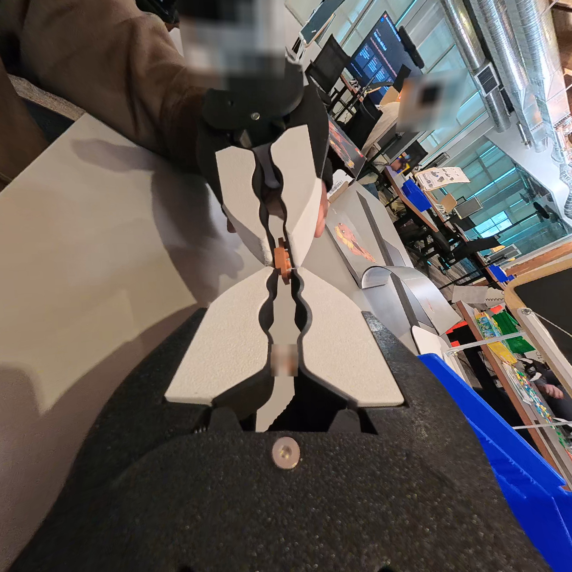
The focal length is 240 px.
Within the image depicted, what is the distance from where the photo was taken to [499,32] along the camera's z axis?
377.5 cm

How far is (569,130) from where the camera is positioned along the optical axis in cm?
466.3

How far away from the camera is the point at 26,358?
13.0 centimetres

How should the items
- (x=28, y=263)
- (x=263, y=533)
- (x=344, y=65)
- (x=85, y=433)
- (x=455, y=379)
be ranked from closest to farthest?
(x=263, y=533), (x=85, y=433), (x=28, y=263), (x=455, y=379), (x=344, y=65)

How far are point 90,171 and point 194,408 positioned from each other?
0.249 metres

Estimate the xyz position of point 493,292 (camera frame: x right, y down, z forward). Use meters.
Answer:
(4.069, 0.125, 4.700)

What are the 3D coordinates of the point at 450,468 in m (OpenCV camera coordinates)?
(0.035, 0.039, 0.052)

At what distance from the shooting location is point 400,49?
181.07 inches

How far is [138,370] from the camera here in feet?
0.230

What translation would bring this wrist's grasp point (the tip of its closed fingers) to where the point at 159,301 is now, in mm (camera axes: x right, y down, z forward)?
(-101, 21, 47)

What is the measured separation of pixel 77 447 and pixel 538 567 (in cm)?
17.8

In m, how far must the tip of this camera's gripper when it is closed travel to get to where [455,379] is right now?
0.206

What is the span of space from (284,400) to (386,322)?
28.0cm

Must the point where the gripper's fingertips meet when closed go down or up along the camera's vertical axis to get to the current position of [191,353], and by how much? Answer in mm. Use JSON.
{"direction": "down", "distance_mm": 30}

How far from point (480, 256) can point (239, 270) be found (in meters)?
4.449

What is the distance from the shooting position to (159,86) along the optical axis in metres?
0.229

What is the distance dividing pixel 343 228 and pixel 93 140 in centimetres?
41.7

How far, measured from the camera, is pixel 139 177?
24.3cm

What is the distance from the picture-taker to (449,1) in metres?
4.270

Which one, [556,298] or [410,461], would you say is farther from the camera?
[556,298]

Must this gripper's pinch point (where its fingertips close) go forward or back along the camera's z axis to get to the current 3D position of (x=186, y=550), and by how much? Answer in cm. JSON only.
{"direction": "back", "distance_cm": 10.6}

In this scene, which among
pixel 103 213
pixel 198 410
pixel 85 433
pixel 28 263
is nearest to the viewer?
pixel 198 410

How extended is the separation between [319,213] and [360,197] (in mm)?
660

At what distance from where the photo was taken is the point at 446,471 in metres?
0.051

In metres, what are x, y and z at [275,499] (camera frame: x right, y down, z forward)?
(-0.002, 0.039, 0.043)

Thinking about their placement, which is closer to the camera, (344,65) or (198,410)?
(198,410)
